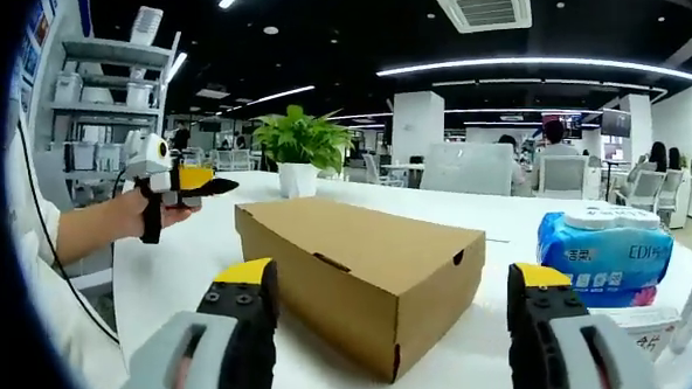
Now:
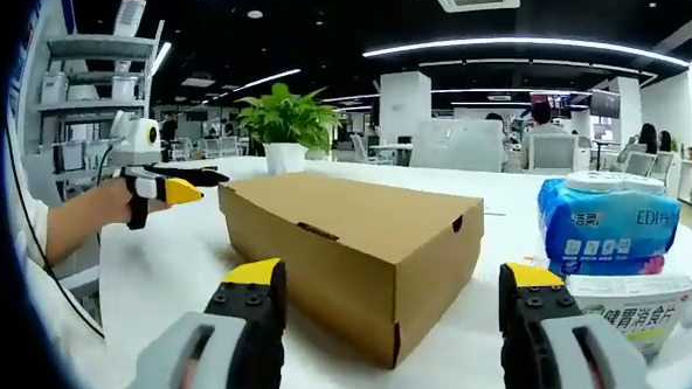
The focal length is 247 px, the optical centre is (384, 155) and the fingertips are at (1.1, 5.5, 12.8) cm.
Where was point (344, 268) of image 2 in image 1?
[351, 294]
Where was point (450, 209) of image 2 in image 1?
[453, 242]
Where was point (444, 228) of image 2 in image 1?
[446, 262]
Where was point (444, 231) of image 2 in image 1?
[446, 265]
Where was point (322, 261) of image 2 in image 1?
[331, 285]
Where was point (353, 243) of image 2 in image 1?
[362, 275]
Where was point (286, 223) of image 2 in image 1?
[302, 252]
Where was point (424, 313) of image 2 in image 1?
[424, 334]
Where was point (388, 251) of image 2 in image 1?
[392, 282]
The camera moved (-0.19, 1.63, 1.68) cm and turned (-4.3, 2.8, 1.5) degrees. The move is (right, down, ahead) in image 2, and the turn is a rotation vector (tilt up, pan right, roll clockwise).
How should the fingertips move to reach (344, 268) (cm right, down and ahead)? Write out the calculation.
Match in image 1: (351, 294)
Lens distortion: too large to triangulate
Estimated depth ≈ 13.3 cm
Right of the camera ≈ -2.4 cm
Down from the camera ≈ 6.6 cm
Offset = (right, down, depth) - fingertips = (-2.4, 6.6, 13.3) - (1.1, 5.5, 12.8) = (-3.5, 1.1, 0.5) cm
Would closing now pinch that exact spot? maybe
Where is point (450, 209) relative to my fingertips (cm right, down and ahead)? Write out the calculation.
Match in image 1: (453, 242)
Lens distortion: too large to triangulate
Estimated depth ≈ 20.0 cm
Right of the camera ≈ 5.6 cm
Down from the camera ≈ 4.6 cm
Offset = (right, down, depth) - fingertips = (5.6, 4.6, 20.0) - (1.1, 5.5, 12.8) = (4.5, -0.9, 7.2) cm
Would closing now pinch that exact spot? no
